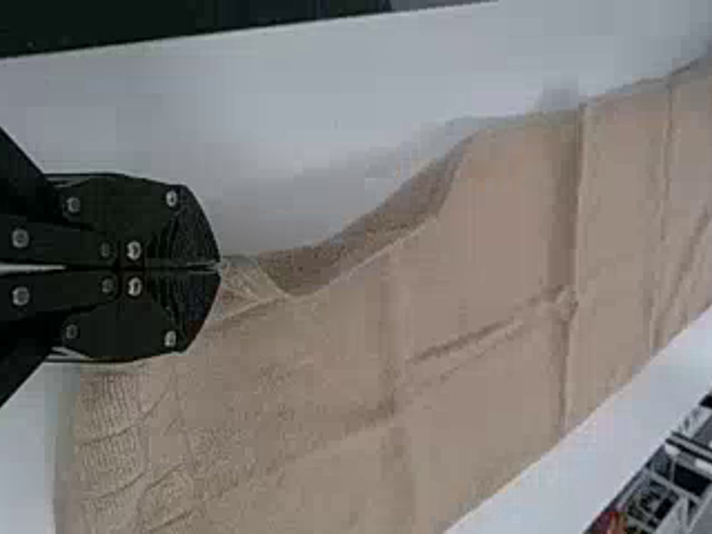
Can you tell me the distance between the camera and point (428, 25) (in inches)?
11.51

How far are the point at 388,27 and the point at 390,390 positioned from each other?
0.765 ft

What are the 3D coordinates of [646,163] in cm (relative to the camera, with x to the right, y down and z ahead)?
(29.4, -10.5, 47.2)

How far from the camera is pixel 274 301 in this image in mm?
271

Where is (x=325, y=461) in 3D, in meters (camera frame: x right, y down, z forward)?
(-0.019, 0.128, 0.319)

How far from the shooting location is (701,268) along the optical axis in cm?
61.4

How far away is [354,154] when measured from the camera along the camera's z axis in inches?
11.08

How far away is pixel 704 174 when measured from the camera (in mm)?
556

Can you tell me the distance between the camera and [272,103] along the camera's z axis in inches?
9.77

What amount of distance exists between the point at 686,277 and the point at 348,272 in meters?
0.523

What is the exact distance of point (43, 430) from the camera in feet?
0.732

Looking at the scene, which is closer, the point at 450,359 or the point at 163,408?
the point at 163,408

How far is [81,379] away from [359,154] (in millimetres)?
182

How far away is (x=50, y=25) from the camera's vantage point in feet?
1.823

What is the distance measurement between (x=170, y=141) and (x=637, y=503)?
8.098ft

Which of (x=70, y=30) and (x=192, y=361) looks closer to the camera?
(x=192, y=361)

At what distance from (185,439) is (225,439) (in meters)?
0.023

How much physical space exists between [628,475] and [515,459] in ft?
0.957

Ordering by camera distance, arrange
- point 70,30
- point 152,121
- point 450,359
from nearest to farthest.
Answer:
1. point 152,121
2. point 450,359
3. point 70,30

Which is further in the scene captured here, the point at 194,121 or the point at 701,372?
the point at 701,372

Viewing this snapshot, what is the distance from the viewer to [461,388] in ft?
1.253

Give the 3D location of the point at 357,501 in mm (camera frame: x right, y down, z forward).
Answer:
(1, 167, 343)

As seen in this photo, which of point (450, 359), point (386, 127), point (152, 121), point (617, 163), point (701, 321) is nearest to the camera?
point (152, 121)
